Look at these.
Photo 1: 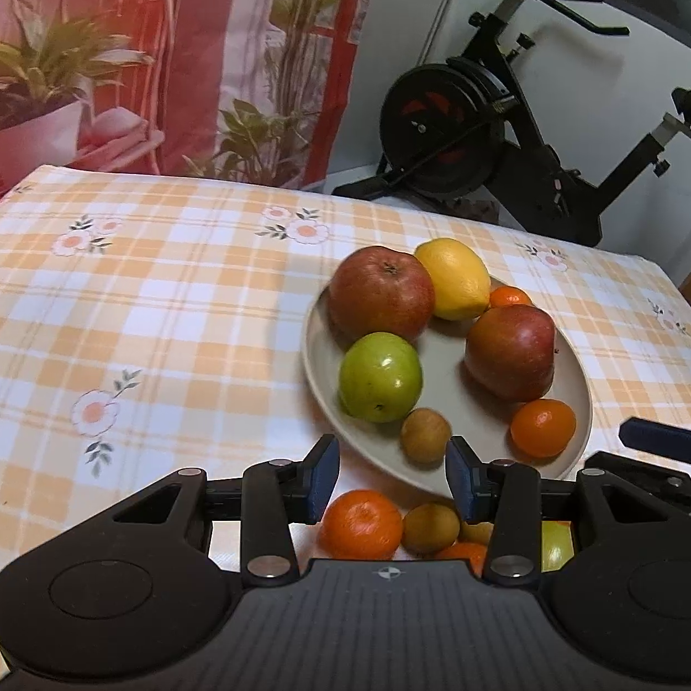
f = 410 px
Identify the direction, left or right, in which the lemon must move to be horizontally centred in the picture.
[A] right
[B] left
B

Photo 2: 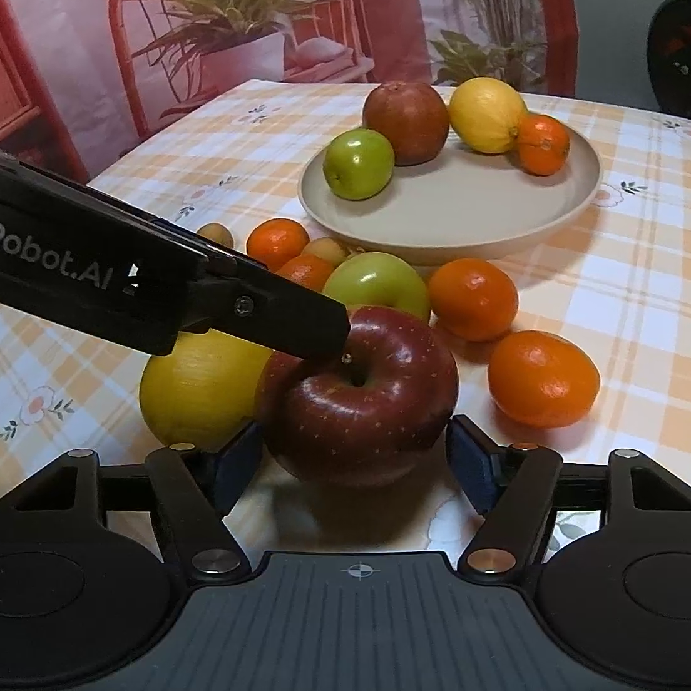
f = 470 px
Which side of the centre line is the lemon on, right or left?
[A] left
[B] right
B

